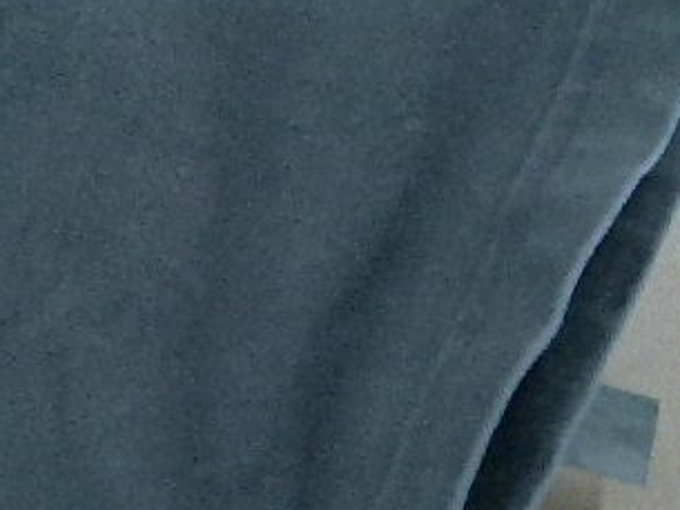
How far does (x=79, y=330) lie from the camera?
215 millimetres

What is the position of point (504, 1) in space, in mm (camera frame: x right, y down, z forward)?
(35, -55, 237)

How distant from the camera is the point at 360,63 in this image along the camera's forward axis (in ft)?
0.776

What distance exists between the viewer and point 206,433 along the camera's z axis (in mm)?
203

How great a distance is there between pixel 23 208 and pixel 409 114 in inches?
3.45

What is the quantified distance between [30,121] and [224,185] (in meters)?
0.049

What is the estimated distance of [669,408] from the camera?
20.0cm

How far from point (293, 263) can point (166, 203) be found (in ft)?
0.109

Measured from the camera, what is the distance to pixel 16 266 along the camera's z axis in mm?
222

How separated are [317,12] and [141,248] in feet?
0.227

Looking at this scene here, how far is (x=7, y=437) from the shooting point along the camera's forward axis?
0.205 meters

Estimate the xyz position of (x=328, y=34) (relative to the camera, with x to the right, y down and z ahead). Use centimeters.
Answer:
(-0.3, -5.0, 24.1)

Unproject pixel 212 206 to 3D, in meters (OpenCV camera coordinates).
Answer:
(-0.028, -0.011, 0.226)

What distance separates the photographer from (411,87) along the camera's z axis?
0.231m

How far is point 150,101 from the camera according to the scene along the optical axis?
0.236 metres

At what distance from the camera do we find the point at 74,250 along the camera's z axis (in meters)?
0.223

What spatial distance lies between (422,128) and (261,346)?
0.192ft
